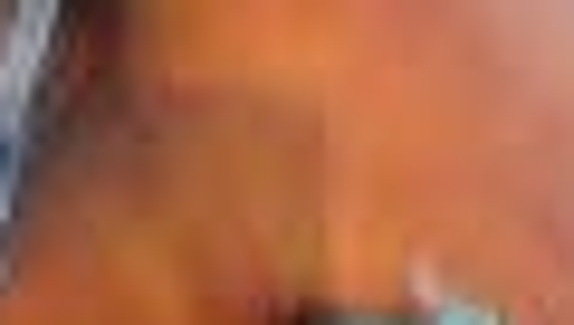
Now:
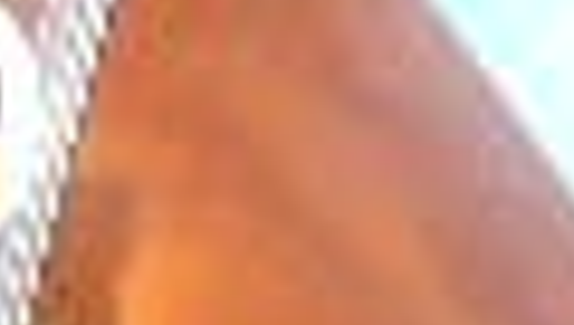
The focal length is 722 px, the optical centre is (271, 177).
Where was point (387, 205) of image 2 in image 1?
[566, 9]
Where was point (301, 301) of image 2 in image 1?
[451, 123]
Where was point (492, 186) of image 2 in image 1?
out of view
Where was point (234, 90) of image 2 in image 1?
out of view
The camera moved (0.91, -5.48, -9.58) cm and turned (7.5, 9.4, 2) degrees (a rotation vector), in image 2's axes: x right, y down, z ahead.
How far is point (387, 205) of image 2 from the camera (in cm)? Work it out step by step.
Same point in image 1: (566, 9)
Lens distortion: too large to triangulate
Estimated depth ~ 43.0 cm
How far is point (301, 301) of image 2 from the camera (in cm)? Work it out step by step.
Same point in image 1: (451, 123)
Lens distortion: small
Without the rotation = (451, 123) rotated by (-7.5, -9.4, -2) degrees = (328, 214)
Parallax in y = 214 - 301 = -87 px
Pixels from centre = 214 - 177 = 37 px
Depth = (focal length * move down - pixels from centre * move ahead) / parallax = (722 * (-5.48) - 37 * (-9.58)) / (-87) = (-3956.56 - (-354.46)) / (-87) = -3602.1 / (-87) = 41.4 cm
